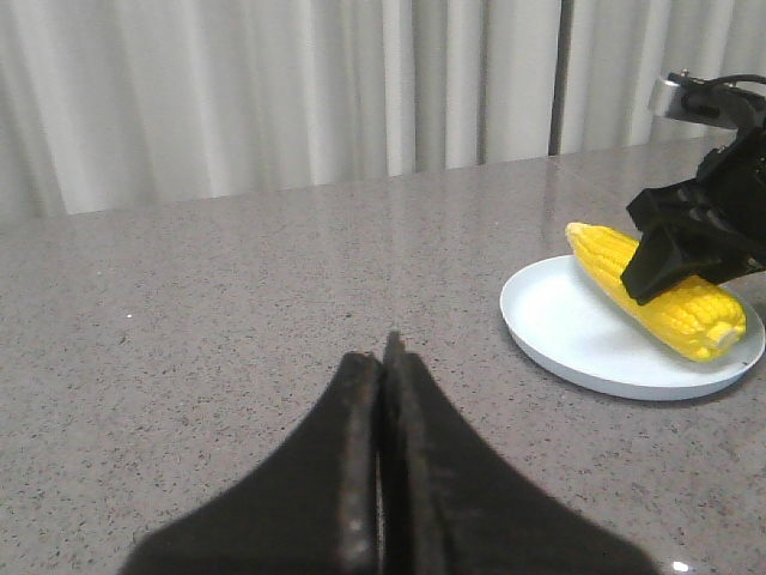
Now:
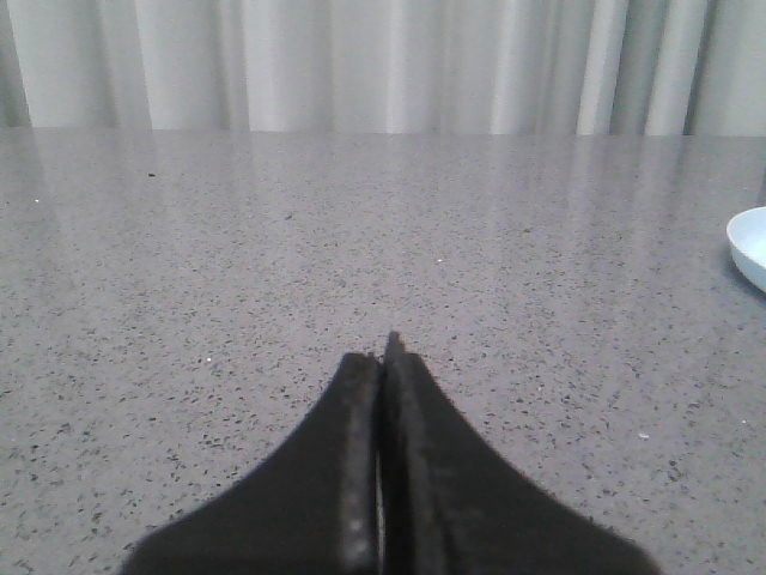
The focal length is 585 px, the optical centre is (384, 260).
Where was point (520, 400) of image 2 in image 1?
hidden
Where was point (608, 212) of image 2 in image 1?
[415, 277]
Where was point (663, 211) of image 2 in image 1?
[458, 268]
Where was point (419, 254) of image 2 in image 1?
[254, 363]
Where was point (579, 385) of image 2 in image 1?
hidden
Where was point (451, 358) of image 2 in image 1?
hidden
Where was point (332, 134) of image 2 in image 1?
[155, 205]
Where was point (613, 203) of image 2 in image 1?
[419, 264]
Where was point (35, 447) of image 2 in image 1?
out of view
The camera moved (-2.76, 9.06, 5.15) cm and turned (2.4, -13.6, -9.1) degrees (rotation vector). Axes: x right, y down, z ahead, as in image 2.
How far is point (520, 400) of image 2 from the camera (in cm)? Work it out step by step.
Same point in image 1: hidden, so can't triangulate
Depth ≈ 24.9 cm
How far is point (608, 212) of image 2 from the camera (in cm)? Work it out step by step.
Same point in image 1: (415, 277)
Lens distortion: small
Without the rotation = (415, 277) rotated by (-2.4, 13.6, 9.1) degrees = (553, 319)
Parallax in y = 319 - 212 = 107 px
Pixels from centre = 319 - 260 = 59 px
Depth = (focal length * move down - pixels from centre * move ahead) / parallax = (585 * 9.06 - 59 * 5.15) / 107 = (5300.1 - 303.85) / 107 = 4996.25 / 107 = 46.7 cm
